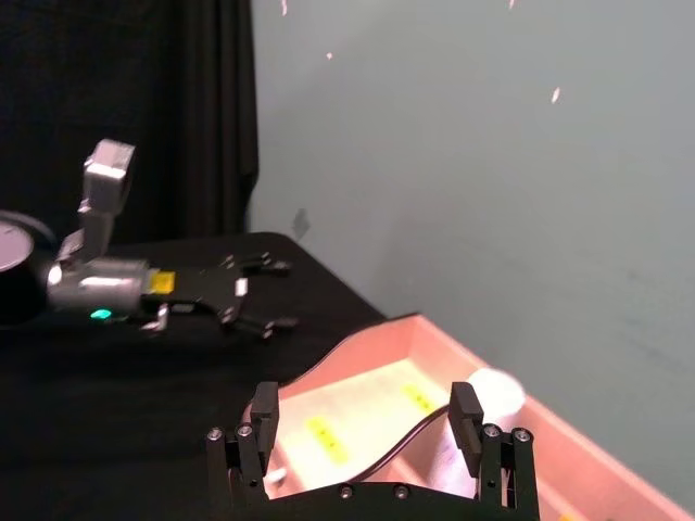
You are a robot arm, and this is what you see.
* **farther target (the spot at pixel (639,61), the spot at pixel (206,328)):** spot at pixel (206,328)
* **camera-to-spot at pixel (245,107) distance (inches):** 39
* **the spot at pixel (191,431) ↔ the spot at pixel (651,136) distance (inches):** 20
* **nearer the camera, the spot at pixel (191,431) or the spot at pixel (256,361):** spot at pixel (191,431)
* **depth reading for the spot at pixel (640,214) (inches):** 15
